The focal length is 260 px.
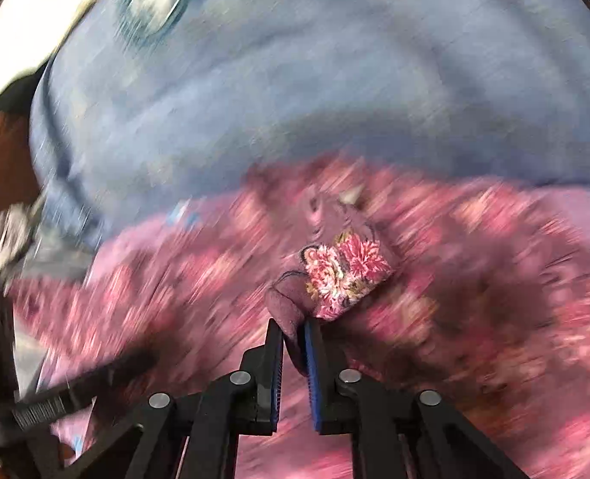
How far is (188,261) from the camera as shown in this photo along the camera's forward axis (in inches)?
9.92

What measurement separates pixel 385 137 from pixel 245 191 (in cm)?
15.1

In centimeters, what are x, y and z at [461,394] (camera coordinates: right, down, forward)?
(9.2, 8.2, 10.4)

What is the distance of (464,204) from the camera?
188 millimetres

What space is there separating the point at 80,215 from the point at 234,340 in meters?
0.431

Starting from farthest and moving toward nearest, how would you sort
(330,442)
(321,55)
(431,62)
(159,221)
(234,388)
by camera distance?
(159,221), (321,55), (431,62), (330,442), (234,388)

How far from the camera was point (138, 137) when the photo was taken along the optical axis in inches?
11.20

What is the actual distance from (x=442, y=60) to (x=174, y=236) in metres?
0.335

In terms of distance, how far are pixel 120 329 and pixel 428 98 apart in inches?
14.76

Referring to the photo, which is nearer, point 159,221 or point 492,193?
point 492,193

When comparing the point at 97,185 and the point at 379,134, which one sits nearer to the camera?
the point at 379,134

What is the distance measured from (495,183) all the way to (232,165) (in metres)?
0.270

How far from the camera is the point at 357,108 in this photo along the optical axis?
8.33 inches

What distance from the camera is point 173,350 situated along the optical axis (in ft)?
0.613

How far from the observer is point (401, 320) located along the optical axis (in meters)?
0.149

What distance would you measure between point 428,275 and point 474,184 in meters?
0.112

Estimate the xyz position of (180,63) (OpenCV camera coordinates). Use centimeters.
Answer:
(-12.4, -19.9, 22.5)

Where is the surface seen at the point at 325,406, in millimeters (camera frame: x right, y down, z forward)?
(9, 47, 64)

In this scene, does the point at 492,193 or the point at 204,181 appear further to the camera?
the point at 204,181

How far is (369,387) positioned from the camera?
6.7 centimetres

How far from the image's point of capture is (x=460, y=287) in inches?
5.75

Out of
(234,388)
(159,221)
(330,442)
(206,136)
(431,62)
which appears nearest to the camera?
(234,388)

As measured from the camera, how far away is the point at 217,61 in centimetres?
21.9
